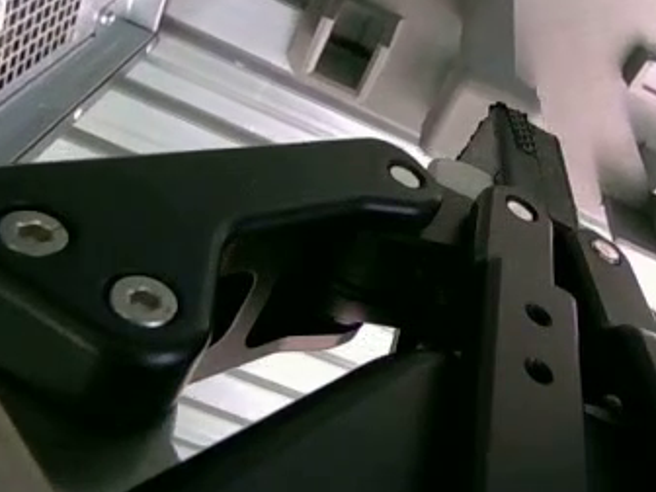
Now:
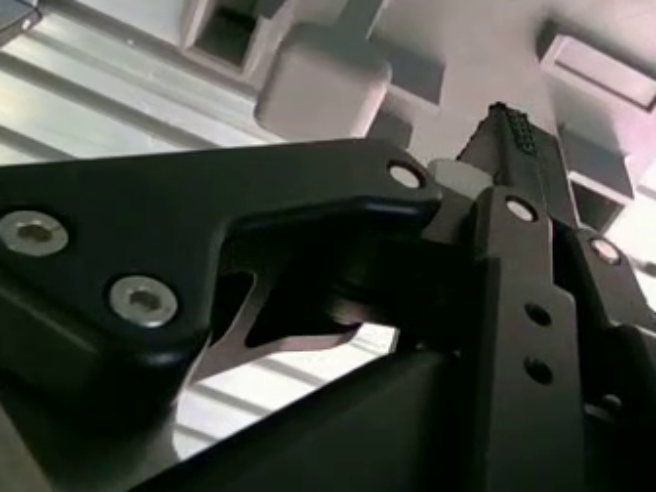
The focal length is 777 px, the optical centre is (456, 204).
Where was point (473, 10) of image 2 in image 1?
[567, 37]
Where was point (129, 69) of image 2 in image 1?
[237, 90]
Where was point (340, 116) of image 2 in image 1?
hidden
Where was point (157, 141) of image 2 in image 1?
hidden
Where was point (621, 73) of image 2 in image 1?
out of view
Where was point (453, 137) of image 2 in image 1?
hidden
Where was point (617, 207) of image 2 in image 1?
out of view
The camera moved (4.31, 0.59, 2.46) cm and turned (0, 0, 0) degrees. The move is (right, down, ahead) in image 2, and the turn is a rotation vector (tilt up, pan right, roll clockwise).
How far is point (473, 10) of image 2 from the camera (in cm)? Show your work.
Same point in image 1: (567, 37)
Lens distortion: small
With the camera's turn undone = (567, 37) rotated by (0, 0, 0) degrees = (567, 37)
Disparity in x = 567 - 473 = 94 px
Pixels from centre = 567 - 456 = 111 px
Depth = (focal length · move right - pixels from centre · move ahead) / disparity = (777 · 4.31 - 111 · 2.46) / 94 = (3348.87 - 273.06) / 94 = 3075.81 / 94 = 32.7 cm
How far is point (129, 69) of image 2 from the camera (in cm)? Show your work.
Same point in image 1: (237, 90)
Lens distortion: small
With the camera's turn undone = (237, 90) rotated by (0, 0, 0) degrees = (237, 90)
Disparity in x = 237 - 129 = 108 px
Pixels from centre = 237 - 456 = -219 px
Depth = (focal length · move right - pixels from centre · move ahead) / disparity = (777 · 4.31 - (-219) · 2.46) / 108 = (3348.87 - (-538.74)) / 108 = 3887.61 / 108 = 36.0 cm
